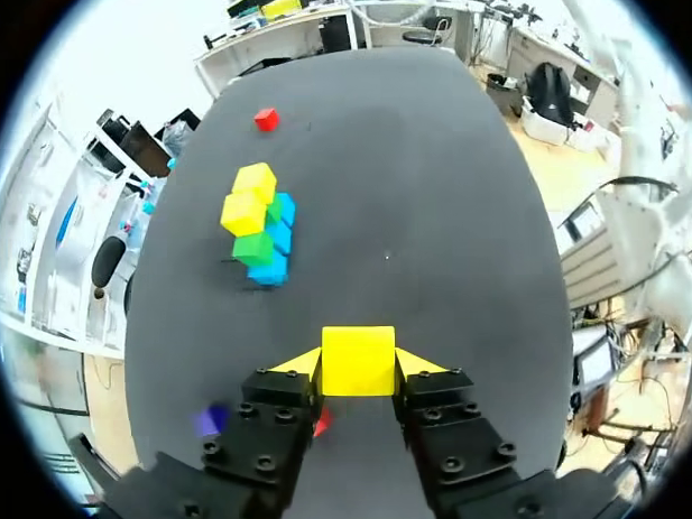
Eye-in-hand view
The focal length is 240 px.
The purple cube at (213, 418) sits 7.4 inches from the camera.
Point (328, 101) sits 14.6 inches from the camera.
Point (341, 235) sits 10.3 inches from the camera.
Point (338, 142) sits 12.5 inches from the camera.
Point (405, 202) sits 10.4 inches from the camera.
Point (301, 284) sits 9.8 inches from the camera.
